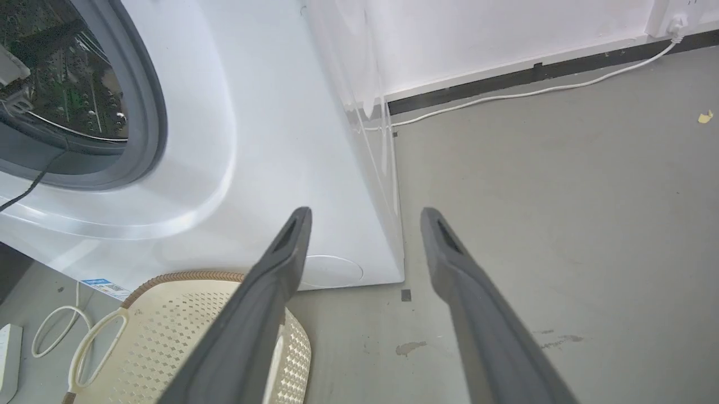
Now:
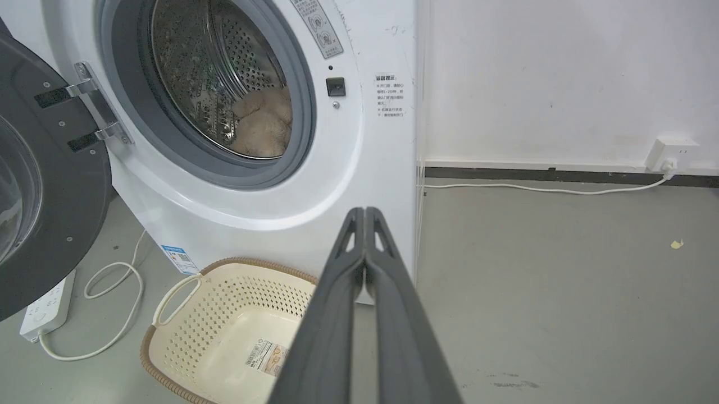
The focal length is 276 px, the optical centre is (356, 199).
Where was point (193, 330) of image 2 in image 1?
[138, 375]
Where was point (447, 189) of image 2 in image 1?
[420, 122]
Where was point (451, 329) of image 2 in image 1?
hidden
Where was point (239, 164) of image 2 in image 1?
[113, 152]
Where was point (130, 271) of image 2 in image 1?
[76, 315]
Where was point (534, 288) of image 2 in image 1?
[549, 214]
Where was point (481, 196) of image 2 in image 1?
[461, 119]
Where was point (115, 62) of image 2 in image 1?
out of view
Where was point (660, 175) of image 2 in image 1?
[667, 40]
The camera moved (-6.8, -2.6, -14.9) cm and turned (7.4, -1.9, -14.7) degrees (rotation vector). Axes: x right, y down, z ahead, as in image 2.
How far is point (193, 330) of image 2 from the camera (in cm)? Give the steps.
In image 1: (138, 375)
Lens distortion: too large to triangulate
Estimated depth ~ 54.5 cm
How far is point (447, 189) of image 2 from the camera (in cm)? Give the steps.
In image 1: (420, 122)
Lens distortion: small
With the camera's turn undone = (420, 122) rotated by (-7.4, 1.9, 14.7) degrees = (441, 178)
Disparity in y = 178 - 189 = -11 px
Pixels from centre = 178 - 199 = -21 px
Depth = (focal length * move down - pixels from centre * move ahead) / disparity = (276 * (-2.6) - (-21) * (-14.9)) / (-11) = (-717.6 - 312.9) / (-11) = -1030.5 / (-11) = 93.7 cm
